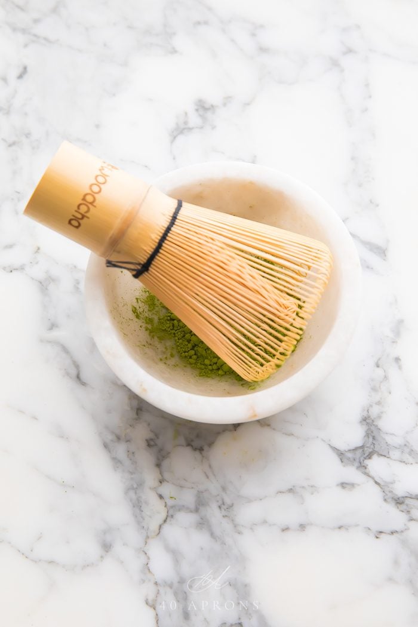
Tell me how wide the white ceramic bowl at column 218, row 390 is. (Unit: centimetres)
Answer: 10.3 centimetres
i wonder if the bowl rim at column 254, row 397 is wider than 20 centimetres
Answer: no
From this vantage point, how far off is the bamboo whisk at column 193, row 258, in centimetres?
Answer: Approximately 37.2 centimetres.
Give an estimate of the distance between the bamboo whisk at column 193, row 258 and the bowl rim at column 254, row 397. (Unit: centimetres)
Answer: ~5.7 centimetres
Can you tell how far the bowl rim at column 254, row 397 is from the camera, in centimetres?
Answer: Depth: 38.3 centimetres.
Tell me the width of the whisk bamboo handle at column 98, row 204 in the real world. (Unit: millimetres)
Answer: Approximately 29 millimetres.
